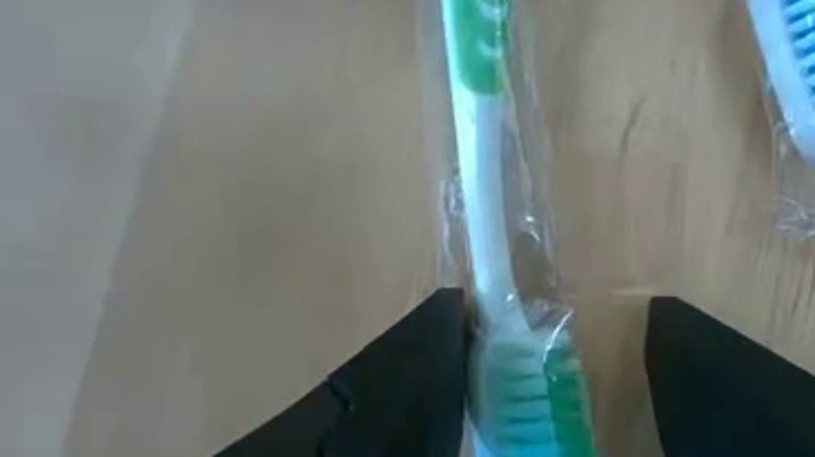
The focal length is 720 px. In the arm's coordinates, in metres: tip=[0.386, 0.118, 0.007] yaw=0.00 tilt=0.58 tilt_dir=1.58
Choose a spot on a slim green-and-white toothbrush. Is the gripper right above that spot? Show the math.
Slim green-and-white toothbrush: at (493, 163)
Where the gripper would land: (558, 339)
Offset right in the image ~ -0.010 m
Offset up in the image ~ 0.022 m
Image right, in the arm's axes = (cos(yaw), sin(yaw)) = (cos(0.00), sin(0.00)) = (1.000, 0.000)
Image up, in the arm's axes = (-sin(yaw), cos(yaw)) = (0.000, 1.000)
Move = offset right * image right + offset up * image up = -0.010 * (1.000, 0.000) + 0.022 * (0.000, 1.000) = (-0.010, 0.022) m
Target = tip + move = (0.386, 0.118) + (-0.010, 0.022) = (0.376, 0.140) m
Distance to move = sqrt((-0.010)**2 + 0.022**2) = 0.024 m
Lined up (within 0.02 m)? 0.024 >= 0.02, so no
